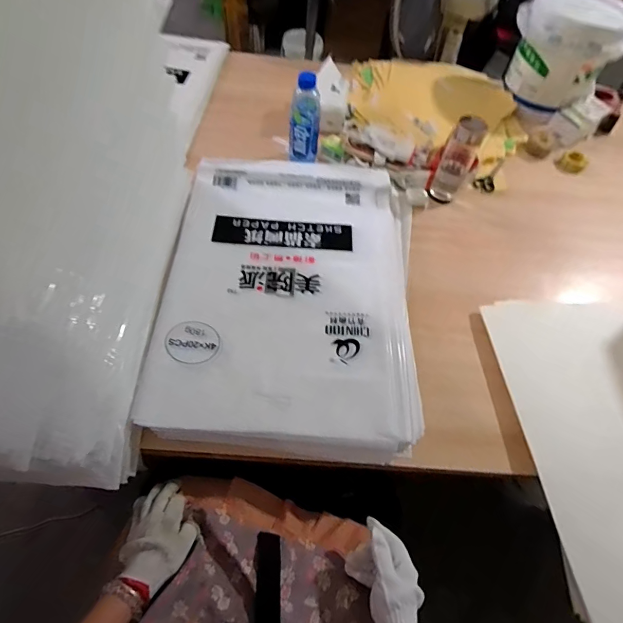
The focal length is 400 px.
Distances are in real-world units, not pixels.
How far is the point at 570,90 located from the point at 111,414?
129.8 centimetres

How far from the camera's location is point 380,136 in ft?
3.26

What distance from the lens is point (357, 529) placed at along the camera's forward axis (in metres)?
0.63

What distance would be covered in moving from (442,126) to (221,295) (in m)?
0.79

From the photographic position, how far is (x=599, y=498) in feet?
1.86

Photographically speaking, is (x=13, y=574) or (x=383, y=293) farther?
(x=13, y=574)

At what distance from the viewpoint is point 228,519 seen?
2.002 feet

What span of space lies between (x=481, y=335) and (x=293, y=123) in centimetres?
59.1

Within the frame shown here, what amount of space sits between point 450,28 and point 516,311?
3.174 feet

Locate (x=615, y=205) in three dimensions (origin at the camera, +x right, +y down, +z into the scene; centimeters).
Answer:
(72.8, -25.3, 95.9)

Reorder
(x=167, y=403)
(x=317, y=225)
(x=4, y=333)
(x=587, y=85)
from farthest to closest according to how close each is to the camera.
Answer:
(x=587, y=85) > (x=317, y=225) > (x=167, y=403) > (x=4, y=333)

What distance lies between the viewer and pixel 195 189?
0.83 m

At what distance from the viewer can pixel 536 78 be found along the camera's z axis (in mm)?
1051

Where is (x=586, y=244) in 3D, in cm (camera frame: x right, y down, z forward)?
(64.1, -15.5, 93.3)

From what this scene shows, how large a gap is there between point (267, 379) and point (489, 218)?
2.231ft

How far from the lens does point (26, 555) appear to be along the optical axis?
1.13 m

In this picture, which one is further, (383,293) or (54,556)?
(54,556)

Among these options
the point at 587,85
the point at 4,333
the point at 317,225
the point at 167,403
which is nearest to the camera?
the point at 4,333

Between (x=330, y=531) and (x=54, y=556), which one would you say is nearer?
(x=330, y=531)

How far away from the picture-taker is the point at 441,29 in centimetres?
121.5

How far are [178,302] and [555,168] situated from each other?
994mm

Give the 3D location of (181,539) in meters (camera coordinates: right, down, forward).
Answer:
(-0.182, 0.319, 0.558)

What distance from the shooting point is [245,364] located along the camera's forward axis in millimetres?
657
